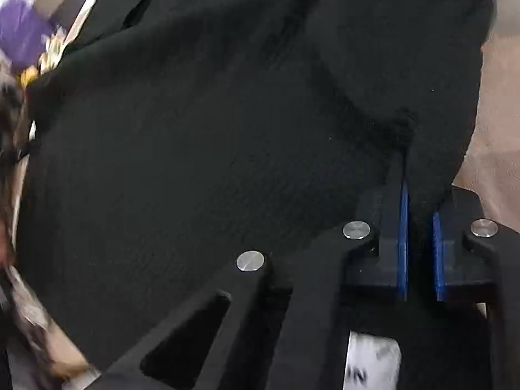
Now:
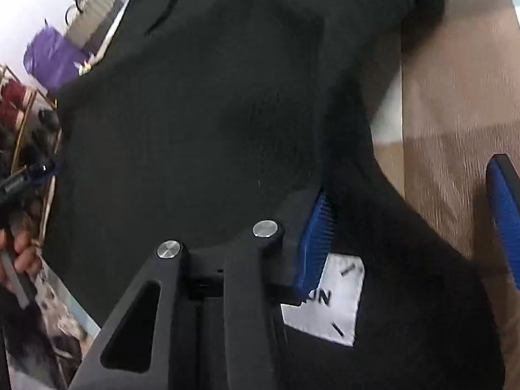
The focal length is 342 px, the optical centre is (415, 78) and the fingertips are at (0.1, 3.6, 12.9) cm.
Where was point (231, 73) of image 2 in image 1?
[240, 75]
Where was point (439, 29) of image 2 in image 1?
[481, 48]
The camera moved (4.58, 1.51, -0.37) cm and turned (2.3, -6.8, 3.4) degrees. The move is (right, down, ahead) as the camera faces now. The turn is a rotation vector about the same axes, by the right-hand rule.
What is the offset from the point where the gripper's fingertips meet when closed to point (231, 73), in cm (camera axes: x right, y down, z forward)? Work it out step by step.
In image 1: (240, 75)
Lens distortion: too large to triangulate
Depth by eye ≈ 22.5 cm
Right of the camera ≈ -13.6 cm
Down from the camera ≈ -0.4 cm
From the fingertips = (right, down, depth) - fingertips = (-13.6, -0.4, 22.5) - (0.1, 3.6, 12.9) = (-13.7, -4.0, 9.6) cm
Between the fingers? no
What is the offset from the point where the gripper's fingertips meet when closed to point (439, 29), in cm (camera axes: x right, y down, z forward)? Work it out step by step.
In image 1: (481, 48)
Lens distortion: small
Without the rotation = (481, 48) rotated by (-2.3, 6.8, -3.4) degrees = (522, 56)
Parallax in x = 522 - 439 = 83 px
Pixels from centre = 522 - 415 = 107 px
Depth = (focal length * move right - pixels from centre * move ahead) / parallax = (342 * 4.58 - 107 * (-0.37)) / 83 = (1566.36 - (-39.59)) / 83 = 1605.95 / 83 = 19.3 cm
Right of the camera = (x - centre x) * depth / focal length = (439 - 415) * 19.3 / 342 = 1.4 cm
Down from the camera = (y - centre y) * depth / focal length = (29 - 78) * 19.3 / 342 = -2.8 cm
From the fingertips = (right, down, depth) - fingertips = (1.4, -2.8, 19.3) - (0.1, 3.6, 12.9) = (1.3, -6.4, 6.4) cm
Between the fingers? no
